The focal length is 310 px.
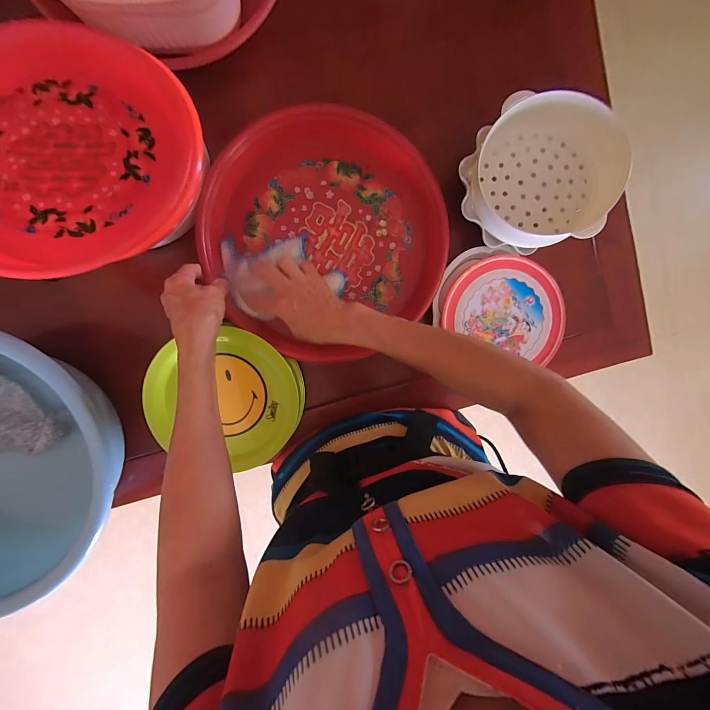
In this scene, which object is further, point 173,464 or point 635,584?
point 173,464

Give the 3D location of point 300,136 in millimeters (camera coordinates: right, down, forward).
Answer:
(-71, -285, 407)

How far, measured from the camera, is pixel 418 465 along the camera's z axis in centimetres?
31.3

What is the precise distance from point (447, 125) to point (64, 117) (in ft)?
1.52

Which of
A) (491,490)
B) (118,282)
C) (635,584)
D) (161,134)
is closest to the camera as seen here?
(635,584)

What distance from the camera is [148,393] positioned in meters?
0.41

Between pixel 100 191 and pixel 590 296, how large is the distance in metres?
0.66

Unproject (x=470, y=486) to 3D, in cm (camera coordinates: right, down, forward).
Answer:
(9.6, 10.9, 25.9)

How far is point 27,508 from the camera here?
0.46 meters

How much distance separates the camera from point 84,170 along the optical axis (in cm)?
31.7

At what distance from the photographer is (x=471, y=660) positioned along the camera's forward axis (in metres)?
0.15

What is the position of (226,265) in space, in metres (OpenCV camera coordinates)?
(-0.171, -0.119, 0.414)

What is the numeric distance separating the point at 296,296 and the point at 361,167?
0.706 ft

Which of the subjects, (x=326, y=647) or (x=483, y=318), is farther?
(x=483, y=318)

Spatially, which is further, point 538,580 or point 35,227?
point 35,227

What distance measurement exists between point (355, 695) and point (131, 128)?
505mm

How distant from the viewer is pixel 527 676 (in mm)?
143

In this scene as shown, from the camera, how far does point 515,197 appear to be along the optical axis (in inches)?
16.46

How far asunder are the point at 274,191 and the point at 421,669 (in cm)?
48.6

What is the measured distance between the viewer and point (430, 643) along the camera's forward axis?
0.541 ft

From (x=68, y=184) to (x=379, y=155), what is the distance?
353 millimetres

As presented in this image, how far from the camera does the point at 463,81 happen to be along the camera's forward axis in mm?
452

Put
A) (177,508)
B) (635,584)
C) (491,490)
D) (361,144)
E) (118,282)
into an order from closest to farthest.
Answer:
(635,584), (491,490), (177,508), (361,144), (118,282)
